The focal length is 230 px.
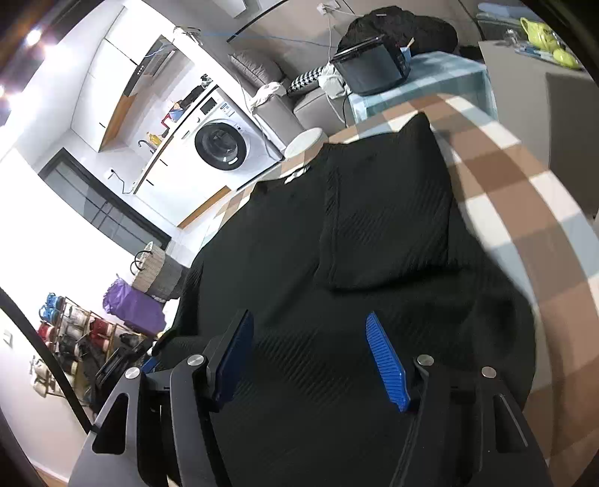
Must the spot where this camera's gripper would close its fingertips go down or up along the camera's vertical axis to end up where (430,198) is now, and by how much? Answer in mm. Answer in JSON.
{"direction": "up", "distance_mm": 98}

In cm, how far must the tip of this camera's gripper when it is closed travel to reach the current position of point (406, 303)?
8.5

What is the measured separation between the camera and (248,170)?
2.079 m

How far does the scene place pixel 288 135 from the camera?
151.8 centimetres

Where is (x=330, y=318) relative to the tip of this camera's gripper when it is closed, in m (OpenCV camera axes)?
(0.020, 0.020, 0.082)

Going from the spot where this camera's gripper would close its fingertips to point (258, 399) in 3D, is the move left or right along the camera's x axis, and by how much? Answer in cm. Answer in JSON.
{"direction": "left", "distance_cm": 5.6}

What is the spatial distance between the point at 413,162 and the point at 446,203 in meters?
0.079

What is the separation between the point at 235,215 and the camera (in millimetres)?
521

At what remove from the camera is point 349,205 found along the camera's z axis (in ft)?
0.958

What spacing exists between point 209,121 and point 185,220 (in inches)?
63.58

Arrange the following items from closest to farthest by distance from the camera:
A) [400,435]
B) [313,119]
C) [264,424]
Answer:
[400,435]
[264,424]
[313,119]

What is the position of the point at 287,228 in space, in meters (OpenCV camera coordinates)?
(-0.032, -0.047, 0.356)

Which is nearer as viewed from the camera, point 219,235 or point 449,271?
point 449,271

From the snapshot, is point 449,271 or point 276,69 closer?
point 449,271

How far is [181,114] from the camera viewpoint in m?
1.712

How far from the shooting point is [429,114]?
1.044 feet

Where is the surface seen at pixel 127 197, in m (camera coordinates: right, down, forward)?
(-2.515, -0.843, 2.357)

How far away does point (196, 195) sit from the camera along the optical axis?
8.068ft

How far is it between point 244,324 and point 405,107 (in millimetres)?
506

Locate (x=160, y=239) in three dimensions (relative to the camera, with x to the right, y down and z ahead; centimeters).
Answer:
(-211.0, -26.9, 274.4)

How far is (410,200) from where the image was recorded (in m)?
0.226

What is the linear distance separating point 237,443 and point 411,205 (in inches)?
13.23

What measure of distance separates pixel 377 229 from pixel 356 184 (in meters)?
0.101

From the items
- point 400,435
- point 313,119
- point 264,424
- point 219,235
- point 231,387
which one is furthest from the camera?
point 313,119

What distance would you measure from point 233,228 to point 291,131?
4.361ft

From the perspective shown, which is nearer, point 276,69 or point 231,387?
point 231,387

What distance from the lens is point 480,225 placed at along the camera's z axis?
0.587 ft
